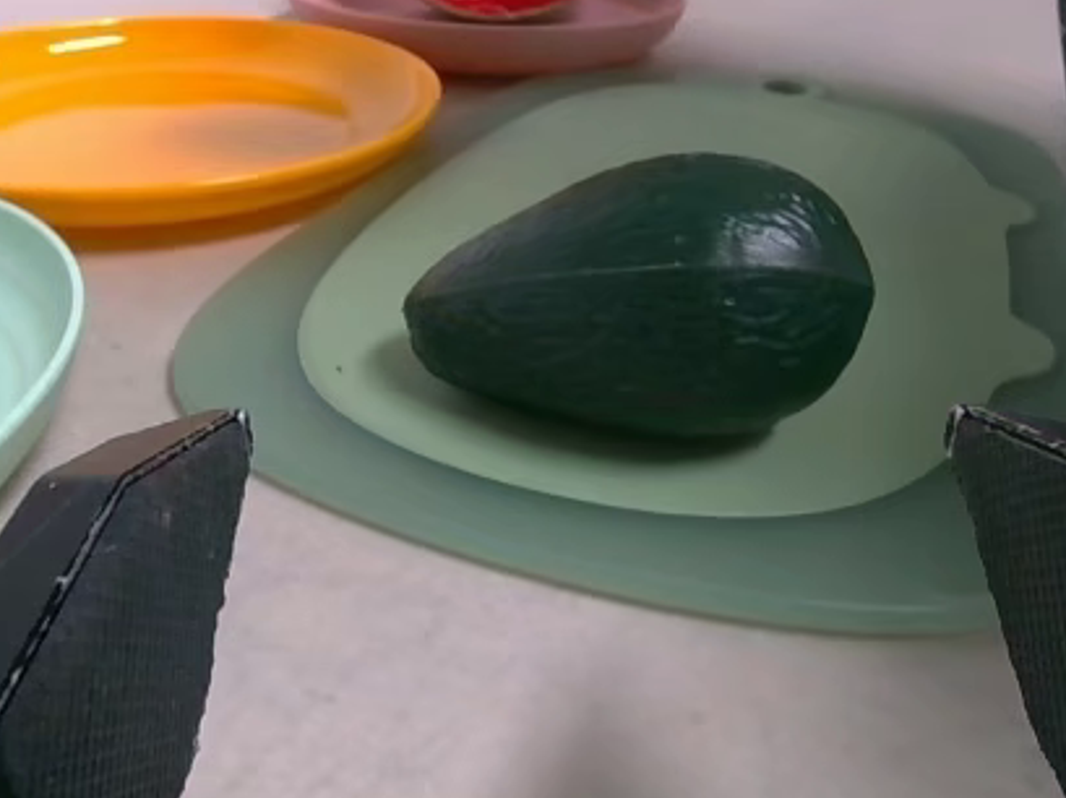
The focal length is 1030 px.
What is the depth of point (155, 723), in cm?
7.6
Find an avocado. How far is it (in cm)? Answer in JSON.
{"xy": [684, 295], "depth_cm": 17.3}
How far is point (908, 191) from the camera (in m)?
0.32
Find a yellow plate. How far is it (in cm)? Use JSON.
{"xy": [105, 121], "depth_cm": 35.5}
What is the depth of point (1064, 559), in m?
0.08
